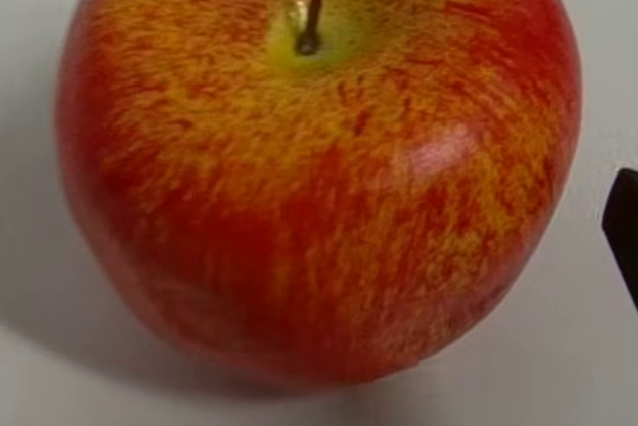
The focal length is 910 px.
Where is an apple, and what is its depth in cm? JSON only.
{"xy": [315, 170], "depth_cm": 11.4}
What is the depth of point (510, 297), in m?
0.176
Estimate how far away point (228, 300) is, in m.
0.123
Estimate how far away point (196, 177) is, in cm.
11.8
